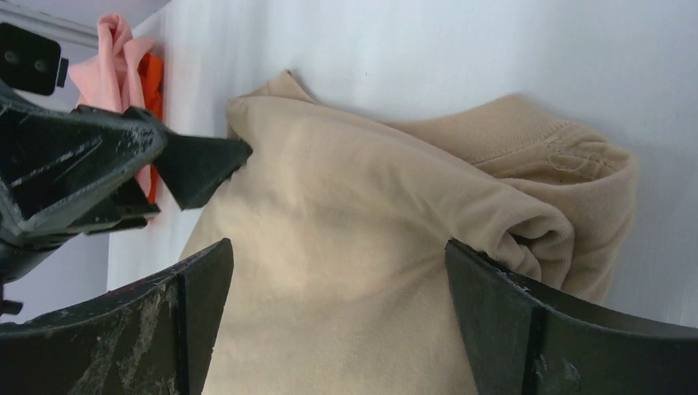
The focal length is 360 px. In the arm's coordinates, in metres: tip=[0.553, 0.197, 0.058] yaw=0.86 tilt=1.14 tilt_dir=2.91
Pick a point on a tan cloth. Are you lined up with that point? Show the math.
Tan cloth: pixel (347, 202)
Spot straight below the gripper: (377, 246)
Gap right in the image ≈ -0.018 m
Gap up in the image ≈ 0.022 m
Image right, in the arm's axes = (cos(yaw), sin(yaw)) = (cos(0.86), sin(0.86)) = (0.652, 0.758)
Image up, in the arm's axes = (-sin(yaw), cos(yaw)) = (-0.758, 0.652)
Move = gap right · image right + gap up · image up = -0.018 · (0.652, 0.758) + 0.022 · (-0.758, 0.652) = (-0.028, 0.001) m
New position = tip + move = (0.553, 0.197) + (-0.028, 0.001) = (0.525, 0.198) m
Distance to move = √((-0.028)² + 0.001²) = 0.028 m
Lined up (within 0.02 m)? 0.028 ≥ 0.02, so no
